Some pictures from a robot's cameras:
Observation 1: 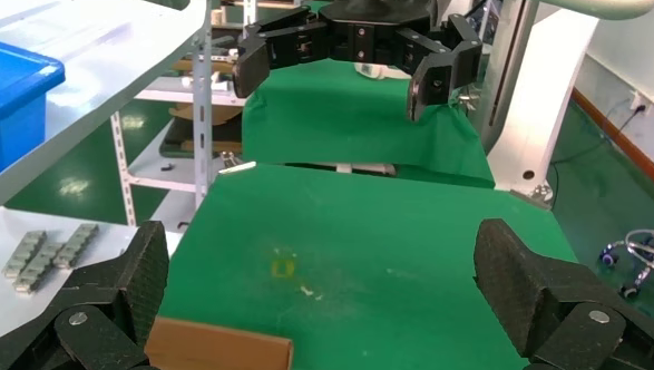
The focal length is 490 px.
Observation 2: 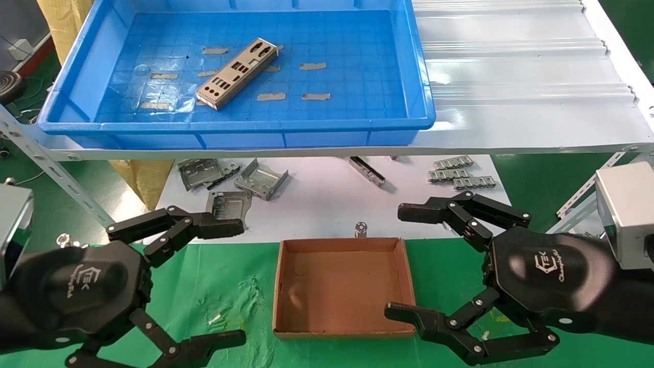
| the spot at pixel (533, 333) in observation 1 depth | 13 cm |
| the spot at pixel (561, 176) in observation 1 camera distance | 276 cm |
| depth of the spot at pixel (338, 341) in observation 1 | 57 cm |
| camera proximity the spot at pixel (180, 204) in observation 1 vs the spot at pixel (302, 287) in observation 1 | the spot at pixel (302, 287) in observation 1 |
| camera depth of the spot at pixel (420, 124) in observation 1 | 139 cm |
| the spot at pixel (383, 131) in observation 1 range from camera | 140 cm |
